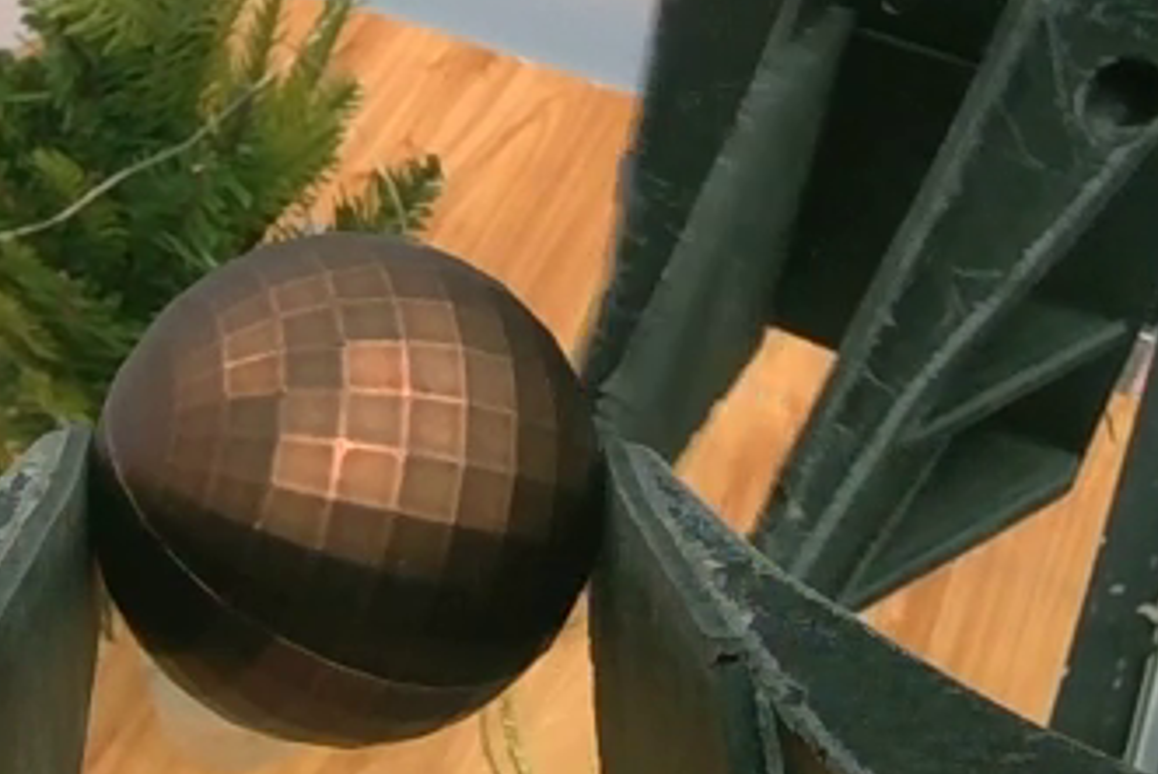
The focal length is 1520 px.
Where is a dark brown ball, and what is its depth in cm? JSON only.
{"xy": [351, 464], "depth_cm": 12.4}
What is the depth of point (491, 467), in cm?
12.7
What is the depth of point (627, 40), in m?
0.989
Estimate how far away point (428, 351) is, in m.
0.130
